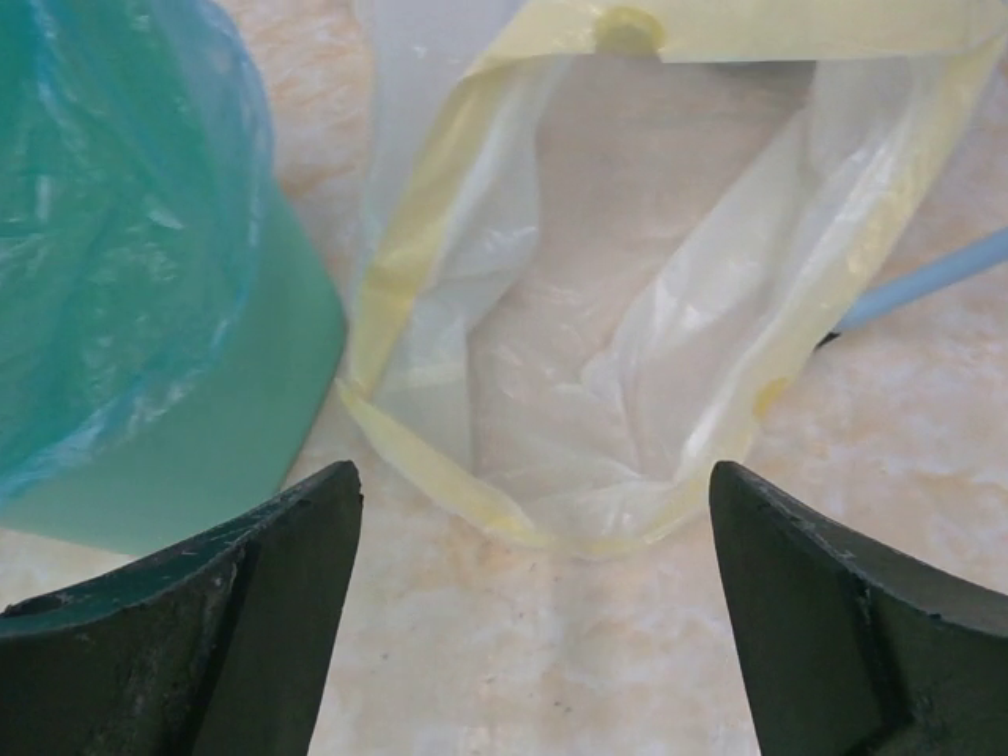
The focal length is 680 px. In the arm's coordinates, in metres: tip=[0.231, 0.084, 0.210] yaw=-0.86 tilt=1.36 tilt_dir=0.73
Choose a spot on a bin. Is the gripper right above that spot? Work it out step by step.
Bin: at (222, 449)
Where the gripper would land: (583, 624)
Offset right in the picture ≈ -0.160 m
Offset up in the picture ≈ 0.068 m
Picture right, in the arm's axes = (cos(yaw), sin(yaw)) = (cos(-0.86), sin(-0.86)) = (0.652, -0.758)
Picture up, in the arm's axes = (-sin(yaw), cos(yaw)) = (0.758, 0.652)
Move = offset right × picture right + offset up × picture up = -0.160 × (0.652, -0.758) + 0.068 × (0.758, 0.652) = (-0.053, 0.166) m
New position = tip + move = (0.231, 0.084) + (-0.053, 0.166) = (0.178, 0.250) m
Length of the move = √((-0.053)² + 0.166²) = 0.174 m
Lined up (within 0.02 m)? 0.174 ≥ 0.02, so no
